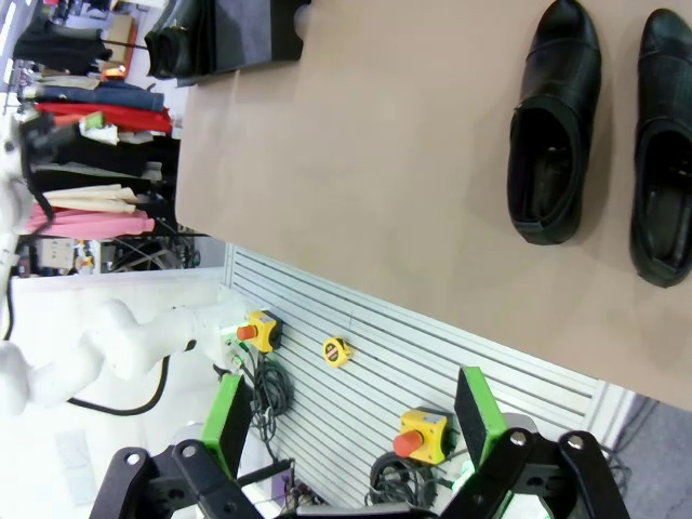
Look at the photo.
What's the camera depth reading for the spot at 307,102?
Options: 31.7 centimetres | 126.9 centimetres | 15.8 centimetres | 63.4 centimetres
63.4 centimetres
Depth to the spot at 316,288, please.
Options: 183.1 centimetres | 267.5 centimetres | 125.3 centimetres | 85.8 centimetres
85.8 centimetres
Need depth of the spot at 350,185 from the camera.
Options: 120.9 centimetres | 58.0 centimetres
58.0 centimetres
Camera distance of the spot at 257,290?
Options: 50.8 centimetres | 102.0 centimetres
102.0 centimetres
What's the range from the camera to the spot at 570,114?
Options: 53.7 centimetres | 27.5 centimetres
27.5 centimetres
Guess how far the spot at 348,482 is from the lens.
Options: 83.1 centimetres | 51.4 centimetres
83.1 centimetres
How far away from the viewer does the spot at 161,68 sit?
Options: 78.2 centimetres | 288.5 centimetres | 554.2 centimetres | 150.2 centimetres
78.2 centimetres
